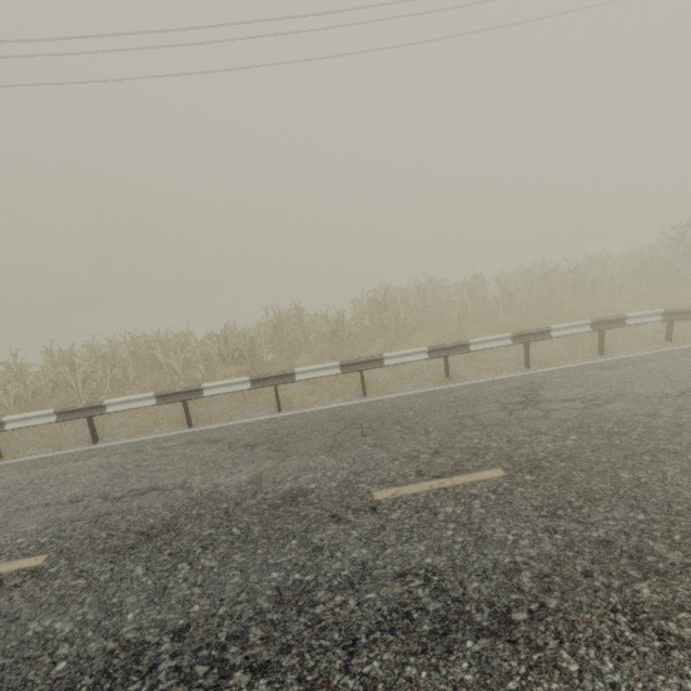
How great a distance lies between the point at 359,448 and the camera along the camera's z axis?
259 inches

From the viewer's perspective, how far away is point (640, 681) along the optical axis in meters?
2.93

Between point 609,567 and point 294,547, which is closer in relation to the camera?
point 609,567

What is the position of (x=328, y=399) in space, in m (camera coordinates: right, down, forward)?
(-0.41, 1.29, 9.63)

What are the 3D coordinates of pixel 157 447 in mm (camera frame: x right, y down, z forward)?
(-3660, 1969, 7860)

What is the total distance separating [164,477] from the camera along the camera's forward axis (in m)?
6.56

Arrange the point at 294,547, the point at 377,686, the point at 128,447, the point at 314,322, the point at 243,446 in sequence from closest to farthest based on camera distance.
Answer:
the point at 377,686 < the point at 294,547 < the point at 243,446 < the point at 128,447 < the point at 314,322

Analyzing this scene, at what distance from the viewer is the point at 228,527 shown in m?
5.09

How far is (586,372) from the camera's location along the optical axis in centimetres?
859

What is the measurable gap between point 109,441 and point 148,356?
424cm

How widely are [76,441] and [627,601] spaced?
10.2 metres

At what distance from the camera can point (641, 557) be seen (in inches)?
152

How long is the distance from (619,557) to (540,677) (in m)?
1.52

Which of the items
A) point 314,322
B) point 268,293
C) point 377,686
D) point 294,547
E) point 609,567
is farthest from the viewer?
point 268,293

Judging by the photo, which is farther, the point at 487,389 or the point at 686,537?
the point at 487,389

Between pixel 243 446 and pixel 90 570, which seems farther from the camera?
pixel 243 446

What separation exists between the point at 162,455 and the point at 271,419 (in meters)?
2.13

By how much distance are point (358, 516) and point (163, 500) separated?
296 cm

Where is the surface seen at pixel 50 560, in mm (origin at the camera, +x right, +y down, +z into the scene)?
(-3565, 2587, 4952)

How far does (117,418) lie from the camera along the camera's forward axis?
1038cm

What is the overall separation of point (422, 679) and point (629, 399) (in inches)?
235
